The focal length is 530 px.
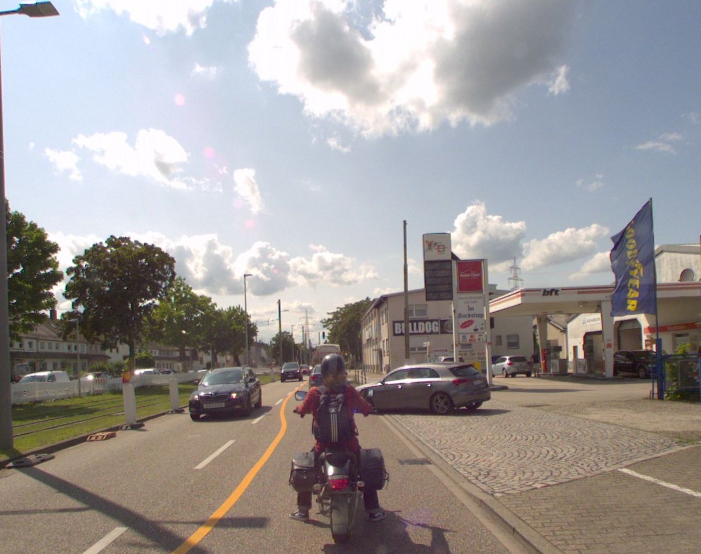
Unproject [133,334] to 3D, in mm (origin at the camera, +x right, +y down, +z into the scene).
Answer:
(-17503, 4596, 41655)

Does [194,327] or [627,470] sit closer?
[627,470]

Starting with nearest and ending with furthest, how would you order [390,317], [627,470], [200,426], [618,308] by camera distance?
[627,470] < [200,426] < [618,308] < [390,317]

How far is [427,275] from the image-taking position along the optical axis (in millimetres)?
26199

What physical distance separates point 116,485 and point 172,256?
130 feet

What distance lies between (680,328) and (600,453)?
32.0 meters

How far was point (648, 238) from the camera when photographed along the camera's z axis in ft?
56.2

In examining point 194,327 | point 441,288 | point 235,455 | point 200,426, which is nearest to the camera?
point 235,455

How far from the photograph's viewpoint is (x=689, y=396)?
1622 centimetres

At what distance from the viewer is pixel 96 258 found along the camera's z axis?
1596 inches

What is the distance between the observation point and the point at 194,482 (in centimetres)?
654

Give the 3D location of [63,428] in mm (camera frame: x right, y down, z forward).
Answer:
(-8101, 4172, 14116)

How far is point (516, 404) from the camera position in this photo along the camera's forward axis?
15.7 m

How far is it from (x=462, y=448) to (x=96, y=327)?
35.1 metres

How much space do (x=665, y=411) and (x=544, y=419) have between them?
11.3ft

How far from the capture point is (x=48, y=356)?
60367 millimetres

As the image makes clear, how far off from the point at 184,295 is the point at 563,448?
58.6 meters

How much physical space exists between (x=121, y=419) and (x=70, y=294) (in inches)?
1097

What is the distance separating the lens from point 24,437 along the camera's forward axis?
12.2m

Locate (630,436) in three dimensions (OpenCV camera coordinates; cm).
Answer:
(478, 270, 907)

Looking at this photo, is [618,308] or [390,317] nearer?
[618,308]

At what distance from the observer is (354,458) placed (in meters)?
4.54

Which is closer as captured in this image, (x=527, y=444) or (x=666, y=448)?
(x=666, y=448)
